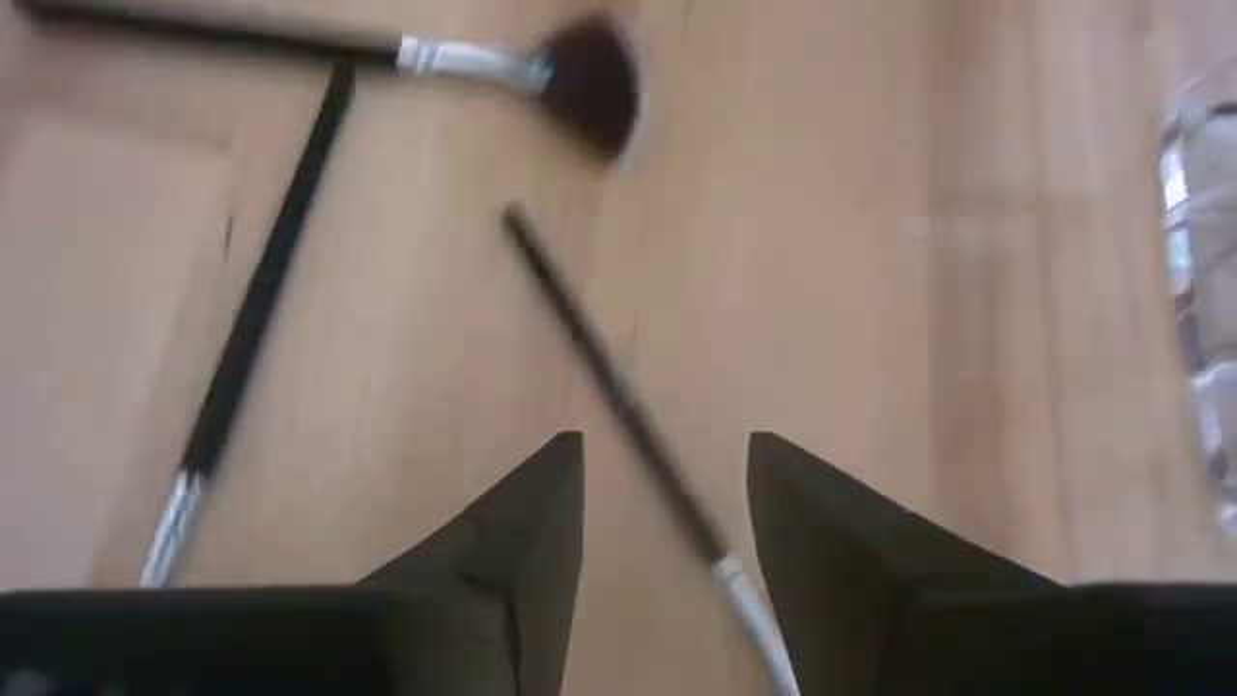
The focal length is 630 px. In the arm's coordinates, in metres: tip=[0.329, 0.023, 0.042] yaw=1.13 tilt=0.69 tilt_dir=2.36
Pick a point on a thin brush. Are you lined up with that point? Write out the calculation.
Thin brush: pixel (619, 416)
Where the gripper would land if lowered vertically: (600, 479)
Error right in the image ~ 0.004 m
Error up in the image ~ 0.016 m
Image right, in the arm's axes = (cos(yaw), sin(yaw)) = (cos(1.13), sin(1.13)) = (0.427, 0.904)
Image up, in the arm's axes = (-sin(yaw), cos(yaw)) = (-0.904, 0.427)
Move = error right * image right + error up * image up = 0.004 * (0.427, 0.904) + 0.016 * (-0.904, 0.427) = (-0.013, 0.010) m
New position = tip + move = (0.329, 0.023) + (-0.013, 0.010) = (0.316, 0.033) m
Length of the move = sqrt((-0.013)**2 + 0.010**2) = 0.016 m
Lined up (within 0.02 m)? 0.016 < 0.02, so yes
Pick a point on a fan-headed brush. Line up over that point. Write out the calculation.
Fan-headed brush: pixel (522, 68)
Where the gripper would land if lowered vertically: (600, 479)
Error right in the image ~ -0.025 m
Error up in the image ~ 0.114 m
Image right, in the arm's axes = (cos(yaw), sin(yaw)) = (cos(1.13), sin(1.13)) = (0.427, 0.904)
Image up, in the arm's axes = (-sin(yaw), cos(yaw)) = (-0.904, 0.427)
Move = error right * image right + error up * image up = -0.025 * (0.427, 0.904) + 0.114 * (-0.904, 0.427) = (-0.114, 0.026) m
New position = tip + move = (0.329, 0.023) + (-0.114, 0.026) = (0.215, 0.049) m
Length of the move = sqrt((-0.114)**2 + 0.026**2) = 0.117 m
Lined up before the move (within 0.02 m)? 0.117 >= 0.02, so no
